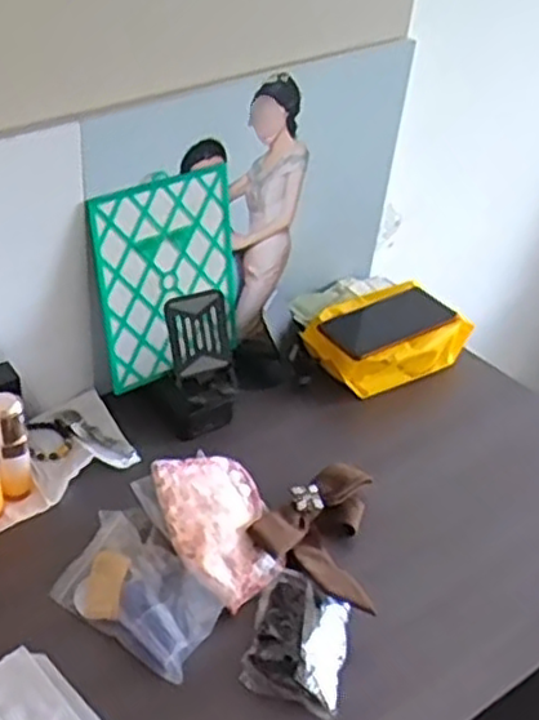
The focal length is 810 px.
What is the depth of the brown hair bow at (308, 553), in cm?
76.2
